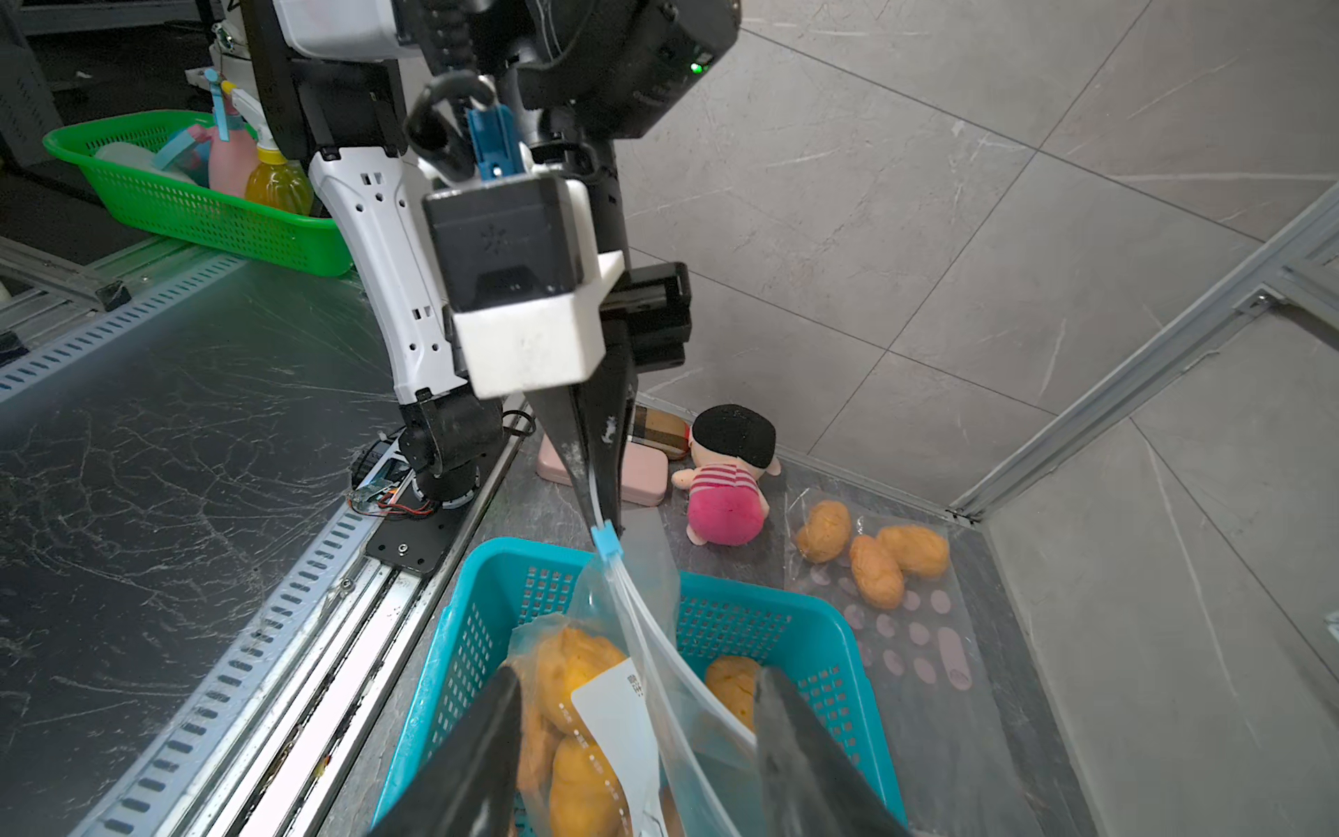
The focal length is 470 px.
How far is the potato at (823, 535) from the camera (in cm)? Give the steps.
Actual span: about 8.2 cm
Edges: (809, 561), (842, 503)
Span in the image = sqrt((842 - 809)^2 + (561 - 503)^2) = 67 px
Depth = focal length * actual span / span in the image = 470 * 8.2 / 67 = 57.5 cm
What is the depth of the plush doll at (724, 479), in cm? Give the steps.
Actual span: about 17.2 cm
Edges: (707, 542), (745, 408)
Span in the image = sqrt((745 - 707)^2 + (542 - 408)^2) = 139 px
Depth = focal length * actual span / span in the image = 470 * 17.2 / 139 = 58.2 cm
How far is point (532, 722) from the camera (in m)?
0.076
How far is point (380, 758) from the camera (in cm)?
36.7
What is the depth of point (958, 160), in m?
0.517
